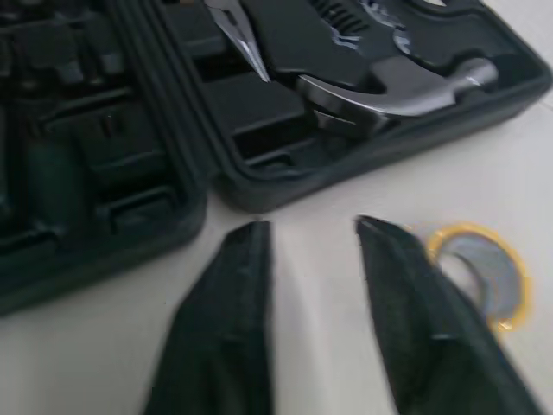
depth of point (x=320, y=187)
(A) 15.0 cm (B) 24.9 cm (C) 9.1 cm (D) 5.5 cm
A

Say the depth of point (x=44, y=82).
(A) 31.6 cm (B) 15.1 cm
B

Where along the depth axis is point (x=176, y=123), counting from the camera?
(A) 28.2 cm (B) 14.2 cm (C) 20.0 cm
B

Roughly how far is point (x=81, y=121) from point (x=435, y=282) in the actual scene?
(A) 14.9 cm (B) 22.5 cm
A

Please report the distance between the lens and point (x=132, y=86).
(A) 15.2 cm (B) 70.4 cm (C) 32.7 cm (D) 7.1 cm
A

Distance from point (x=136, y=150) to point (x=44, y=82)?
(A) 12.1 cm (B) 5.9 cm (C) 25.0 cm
B

